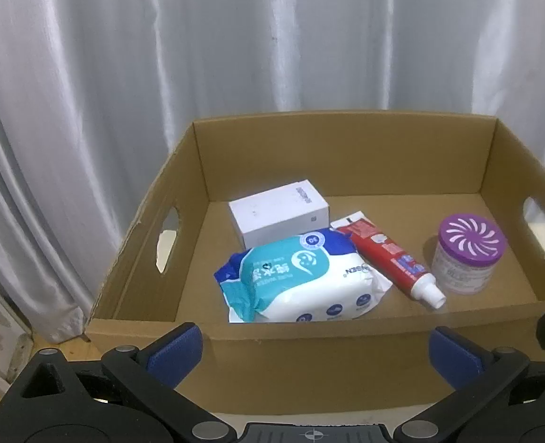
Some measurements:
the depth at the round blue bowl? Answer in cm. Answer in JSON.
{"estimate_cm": null}
Depth of the surface at (x=529, y=159) from the viewer? Answer in cm. Answer in JSON.
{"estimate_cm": 30.7}
What distance separates the white carton from the camera? Answer in cm. Answer in JSON.
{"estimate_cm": 37.4}
Are the camera and the purple lid less than 20 centimetres apart? Answer in JSON.
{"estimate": false}
So how far is the red toothpaste tube seen at (x=392, y=264) from the surface at (x=536, y=254)? Answer in cm. Answer in JSON.
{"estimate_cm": 16.0}
Can the camera see the open cardboard box right now? Answer in JSON.
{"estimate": true}
